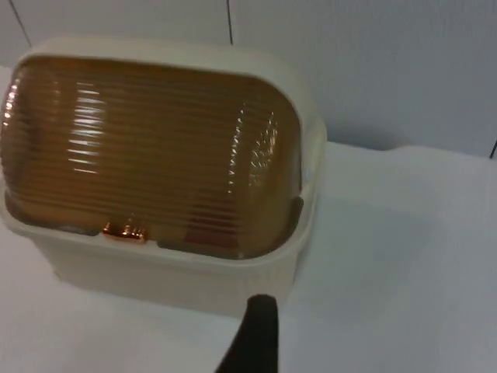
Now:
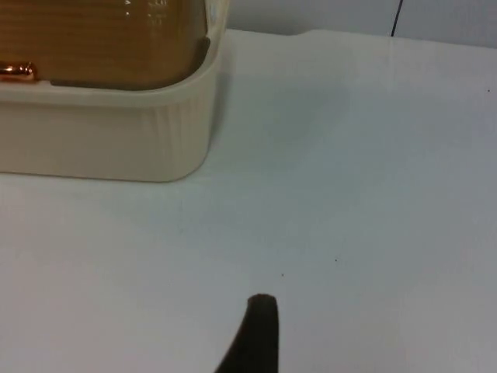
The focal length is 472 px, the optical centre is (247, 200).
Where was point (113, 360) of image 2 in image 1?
out of view
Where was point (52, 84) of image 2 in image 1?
[159, 246]
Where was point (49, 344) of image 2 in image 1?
out of view
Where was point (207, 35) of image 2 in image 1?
[301, 194]
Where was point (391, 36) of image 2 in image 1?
[490, 159]
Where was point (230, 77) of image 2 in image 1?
[318, 195]
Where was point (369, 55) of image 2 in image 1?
[464, 180]
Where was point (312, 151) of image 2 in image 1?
[397, 293]
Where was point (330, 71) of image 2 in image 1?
[421, 195]
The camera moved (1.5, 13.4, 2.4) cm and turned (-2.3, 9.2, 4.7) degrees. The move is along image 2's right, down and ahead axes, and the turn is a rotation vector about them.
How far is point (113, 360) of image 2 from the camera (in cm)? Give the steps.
Same point in image 1: out of view, so can't triangulate
Estimated depth ~ 40.4 cm
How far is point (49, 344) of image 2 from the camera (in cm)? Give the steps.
Same point in image 1: out of view, so can't triangulate
Estimated depth ~ 41.3 cm
